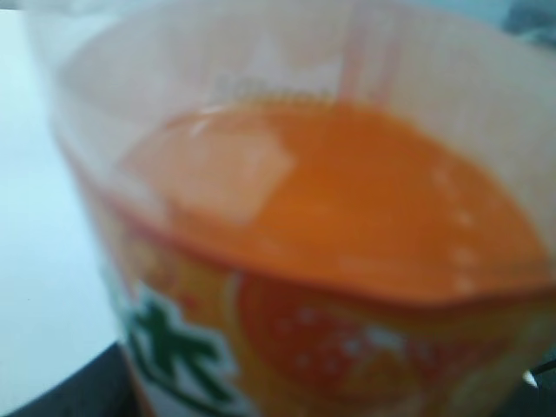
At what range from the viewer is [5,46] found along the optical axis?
418mm

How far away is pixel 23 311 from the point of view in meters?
0.194

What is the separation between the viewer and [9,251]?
0.722 ft

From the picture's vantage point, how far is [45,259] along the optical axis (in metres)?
0.218

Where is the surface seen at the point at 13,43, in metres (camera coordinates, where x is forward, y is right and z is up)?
(0.425, -0.261, 0.149)

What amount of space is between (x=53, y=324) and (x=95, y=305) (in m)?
0.018

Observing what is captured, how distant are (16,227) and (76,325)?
0.079 metres

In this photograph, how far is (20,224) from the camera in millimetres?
235

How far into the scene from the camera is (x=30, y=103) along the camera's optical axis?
1.106ft

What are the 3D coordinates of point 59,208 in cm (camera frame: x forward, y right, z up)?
(24.8, -12.6, -0.8)

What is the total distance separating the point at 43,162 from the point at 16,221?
56 mm

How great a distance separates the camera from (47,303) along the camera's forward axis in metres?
0.198

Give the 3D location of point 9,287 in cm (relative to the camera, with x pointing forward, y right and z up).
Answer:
(20.3, -12.6, -4.4)

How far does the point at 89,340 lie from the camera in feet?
0.608

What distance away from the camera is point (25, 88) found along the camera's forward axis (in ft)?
1.169
